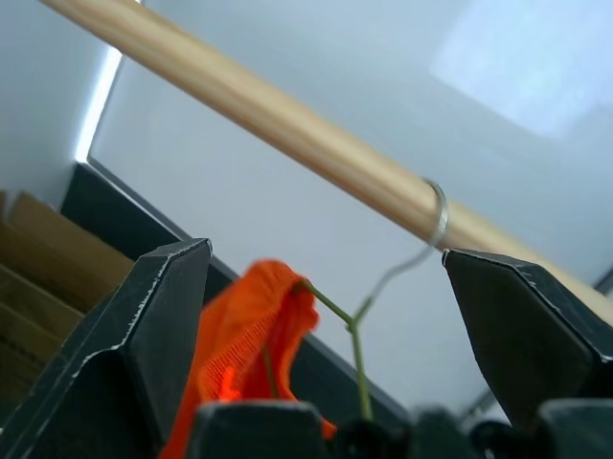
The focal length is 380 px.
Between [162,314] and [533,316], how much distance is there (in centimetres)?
6.8

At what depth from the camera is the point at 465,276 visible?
0.311 feet

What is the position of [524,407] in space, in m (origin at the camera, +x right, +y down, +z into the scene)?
(0.043, 0.035, 0.072)

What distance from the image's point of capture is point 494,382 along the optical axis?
8.1cm

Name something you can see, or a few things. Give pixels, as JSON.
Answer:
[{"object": "wire hanger", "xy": [352, 329]}, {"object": "wooden rod", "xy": [286, 134]}]

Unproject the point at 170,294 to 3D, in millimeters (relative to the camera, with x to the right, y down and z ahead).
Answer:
(-25, 13, 73)

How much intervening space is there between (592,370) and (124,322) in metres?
0.076

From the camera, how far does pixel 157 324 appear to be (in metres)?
0.067

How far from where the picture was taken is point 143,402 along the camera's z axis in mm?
63

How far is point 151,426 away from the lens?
66 millimetres

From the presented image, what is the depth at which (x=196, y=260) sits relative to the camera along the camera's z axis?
0.092 m

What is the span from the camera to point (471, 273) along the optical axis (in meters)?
0.091

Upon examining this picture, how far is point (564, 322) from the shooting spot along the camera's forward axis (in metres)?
0.063
